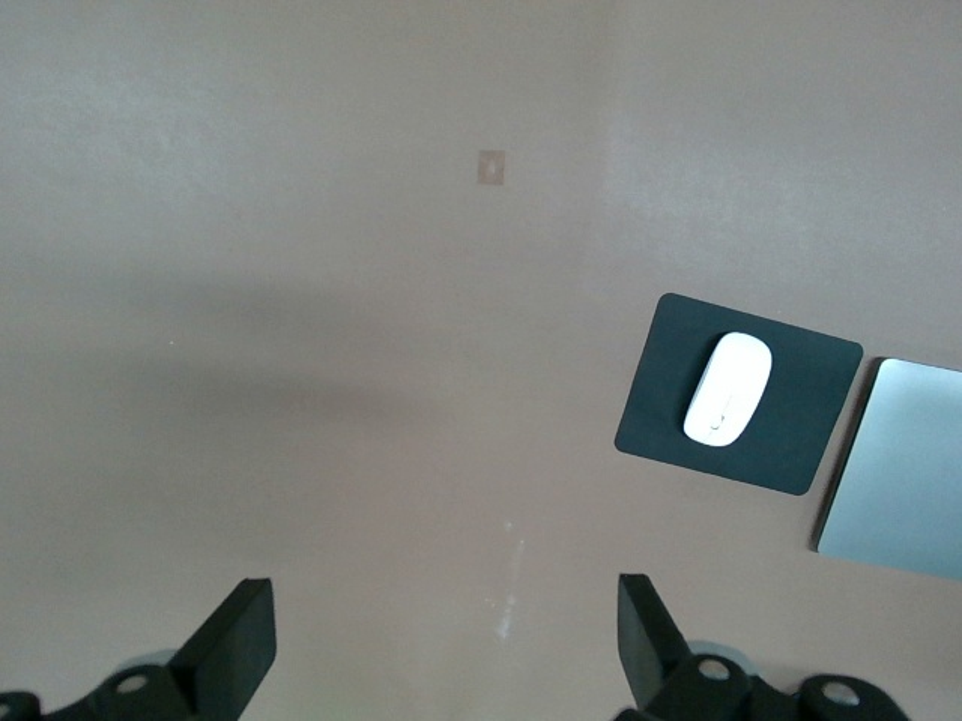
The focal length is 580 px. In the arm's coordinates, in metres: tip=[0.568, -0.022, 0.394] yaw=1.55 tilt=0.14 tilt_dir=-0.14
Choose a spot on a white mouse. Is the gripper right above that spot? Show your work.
White mouse: at (732, 382)
Going straight down, the gripper lands at: (481, 337)
Offset right in the image ≈ 0.233 m
Offset up in the image ≈ -0.042 m
Image right, in the arm's axes = (cos(yaw), sin(yaw)) = (cos(1.55), sin(1.55)) = (0.021, 1.000)
Image up, in the arm's axes = (-sin(yaw), cos(yaw)) = (-1.000, 0.021)
Move = offset right × image right + offset up × image up = 0.233 × (0.021, 1.000) + (-0.042) × (-1.000, 0.021) = (0.047, 0.232) m
New position = tip + move = (0.568, -0.022) + (0.047, 0.232) = (0.615, 0.210) m
Distance to move = √(0.047² + 0.232²) = 0.237 m
Lined up (within 0.02 m)? 0.237 ≥ 0.02, so no
